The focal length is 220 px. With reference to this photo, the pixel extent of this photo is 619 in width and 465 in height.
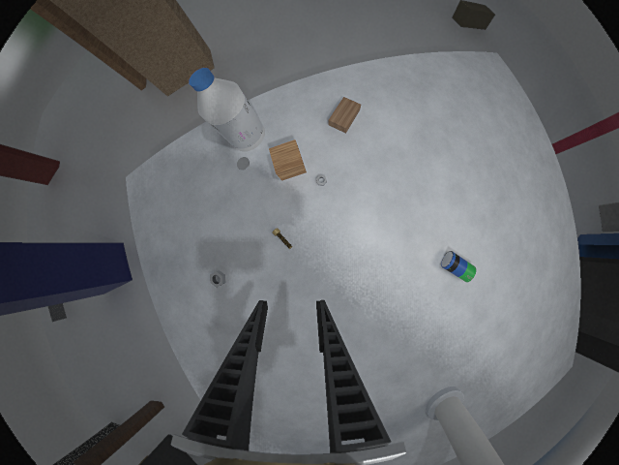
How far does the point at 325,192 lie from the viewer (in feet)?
1.204

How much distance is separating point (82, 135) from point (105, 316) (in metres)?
1.865

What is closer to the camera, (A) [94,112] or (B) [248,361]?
(B) [248,361]

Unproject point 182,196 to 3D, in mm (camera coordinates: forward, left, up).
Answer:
(394, 256, 73)

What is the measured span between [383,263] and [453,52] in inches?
21.94

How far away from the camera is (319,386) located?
1.173 ft

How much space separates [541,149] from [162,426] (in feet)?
9.306

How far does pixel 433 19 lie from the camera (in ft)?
3.277

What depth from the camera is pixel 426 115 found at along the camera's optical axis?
1.156 feet

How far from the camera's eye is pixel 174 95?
3.818ft

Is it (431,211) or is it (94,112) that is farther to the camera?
(94,112)

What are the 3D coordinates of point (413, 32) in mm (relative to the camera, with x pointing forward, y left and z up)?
(1015, -748, 1436)

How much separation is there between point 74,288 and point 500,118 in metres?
1.806

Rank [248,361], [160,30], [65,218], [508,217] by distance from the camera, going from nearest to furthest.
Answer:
[248,361] → [508,217] → [160,30] → [65,218]

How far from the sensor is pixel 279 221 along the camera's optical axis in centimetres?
37.3

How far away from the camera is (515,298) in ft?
1.054

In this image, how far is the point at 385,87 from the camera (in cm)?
36.1
